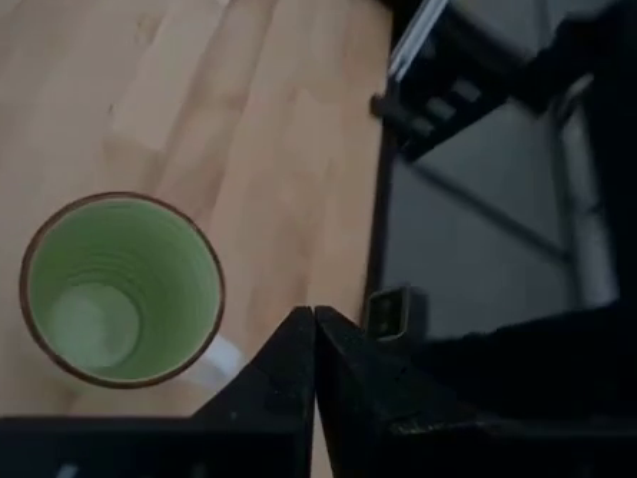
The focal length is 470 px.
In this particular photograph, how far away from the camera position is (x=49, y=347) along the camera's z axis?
178 mm

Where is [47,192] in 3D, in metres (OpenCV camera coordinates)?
(-0.179, -0.031, 0.290)

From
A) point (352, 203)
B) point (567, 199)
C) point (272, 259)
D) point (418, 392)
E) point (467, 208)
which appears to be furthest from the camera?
point (567, 199)

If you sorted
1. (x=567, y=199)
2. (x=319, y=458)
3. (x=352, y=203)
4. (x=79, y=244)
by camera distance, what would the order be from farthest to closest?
(x=567, y=199)
(x=352, y=203)
(x=319, y=458)
(x=79, y=244)

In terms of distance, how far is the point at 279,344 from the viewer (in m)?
0.082

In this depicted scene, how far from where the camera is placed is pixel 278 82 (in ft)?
1.477

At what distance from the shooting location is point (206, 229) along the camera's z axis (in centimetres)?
35.0

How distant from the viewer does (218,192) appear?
0.367m

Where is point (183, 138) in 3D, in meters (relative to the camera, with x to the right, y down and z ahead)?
(-0.109, -0.081, 0.366)

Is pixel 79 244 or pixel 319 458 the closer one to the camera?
pixel 79 244

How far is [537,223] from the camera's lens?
2.439 m

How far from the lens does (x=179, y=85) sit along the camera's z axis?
38.1cm

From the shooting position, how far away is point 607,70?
0.639 meters

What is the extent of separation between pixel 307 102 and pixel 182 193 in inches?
7.03

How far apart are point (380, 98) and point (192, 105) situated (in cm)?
22.8

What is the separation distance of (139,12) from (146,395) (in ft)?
1.025

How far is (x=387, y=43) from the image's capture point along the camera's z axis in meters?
0.584

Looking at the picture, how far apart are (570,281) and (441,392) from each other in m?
2.672

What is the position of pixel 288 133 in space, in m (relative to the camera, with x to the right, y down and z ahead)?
(-0.029, -0.098, 0.434)

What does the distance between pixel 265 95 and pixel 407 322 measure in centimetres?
24.2

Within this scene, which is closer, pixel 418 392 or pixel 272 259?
pixel 418 392

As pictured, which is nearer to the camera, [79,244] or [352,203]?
[79,244]

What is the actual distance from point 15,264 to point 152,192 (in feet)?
0.345
